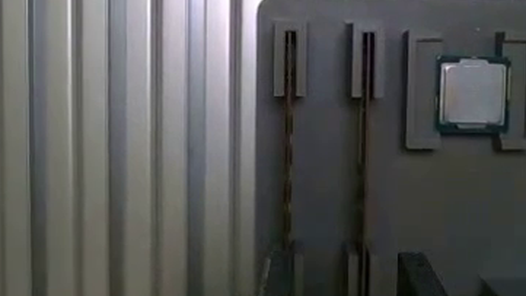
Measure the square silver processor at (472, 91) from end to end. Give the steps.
Real size ~ 3.3 cm
Edges: (472, 59), (472, 127)
Apparent size = 127 - 59 = 68 px
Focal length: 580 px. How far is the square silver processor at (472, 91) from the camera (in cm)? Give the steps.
Depth = focal length * real size / apparent size = 580 * 3.3 / 68 = 28.1 cm
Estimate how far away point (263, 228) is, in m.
0.29
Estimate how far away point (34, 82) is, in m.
0.29
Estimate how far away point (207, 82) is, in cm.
29.0
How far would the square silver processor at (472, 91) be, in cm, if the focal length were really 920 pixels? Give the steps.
Depth = focal length * real size / apparent size = 920 * 3.3 / 68 = 44.6 cm
